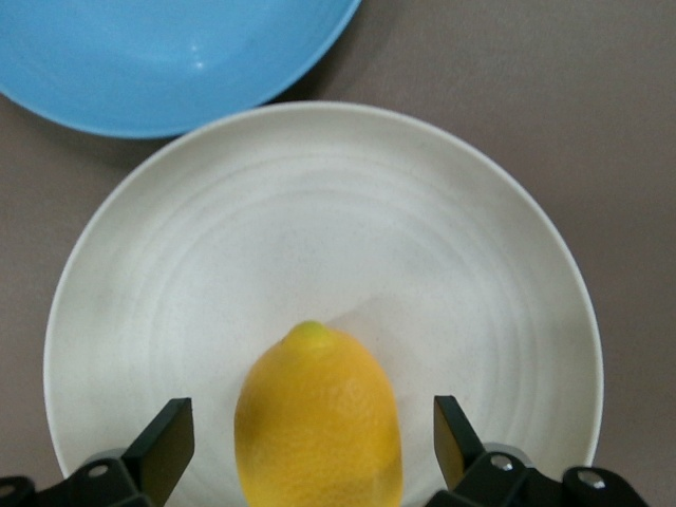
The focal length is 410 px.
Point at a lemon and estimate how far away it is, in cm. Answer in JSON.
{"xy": [318, 443], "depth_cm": 13.6}
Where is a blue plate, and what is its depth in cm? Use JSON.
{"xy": [123, 68], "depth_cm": 18.3}
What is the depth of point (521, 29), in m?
0.18
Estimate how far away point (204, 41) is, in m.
0.18
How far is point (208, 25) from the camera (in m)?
0.18
